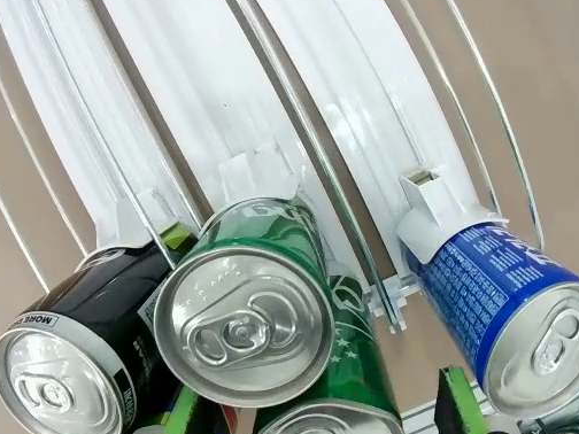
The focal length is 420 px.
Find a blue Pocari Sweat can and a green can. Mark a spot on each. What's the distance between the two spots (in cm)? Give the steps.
Blue Pocari Sweat can: pixel (529, 324), depth ≈ 10.6 cm
Green can: pixel (245, 317), depth ≈ 11.0 cm
Gap in the image plane ≈ 8.4 cm
Depth gap = 11.0 - 10.6 = 0.4 cm
Distance = √(gap in the image plane² + depth gap²) = √(8.4² + 0.4²) = 8.4 cm
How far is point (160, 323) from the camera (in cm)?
11.3
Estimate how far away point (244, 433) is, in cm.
29.8
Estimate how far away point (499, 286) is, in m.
0.119
